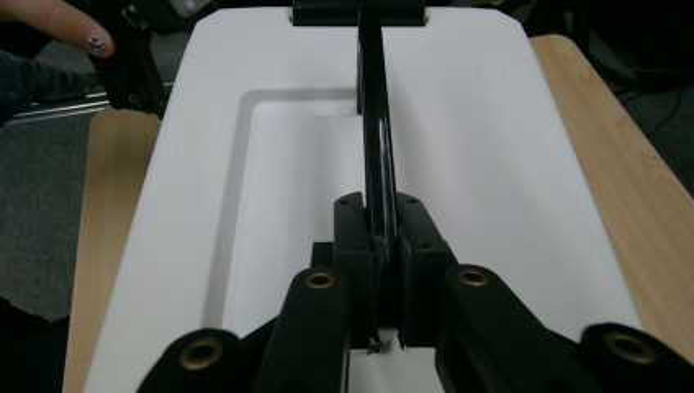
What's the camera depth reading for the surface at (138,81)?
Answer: 23.6 centimetres or so.
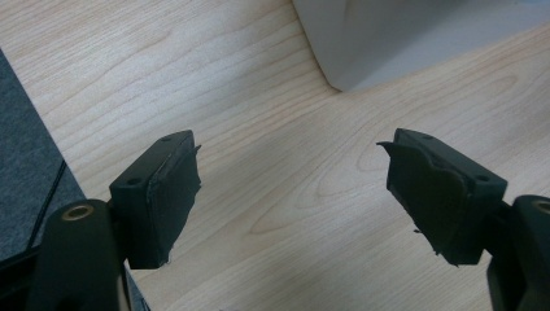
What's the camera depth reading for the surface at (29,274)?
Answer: 6.3 centimetres or so.
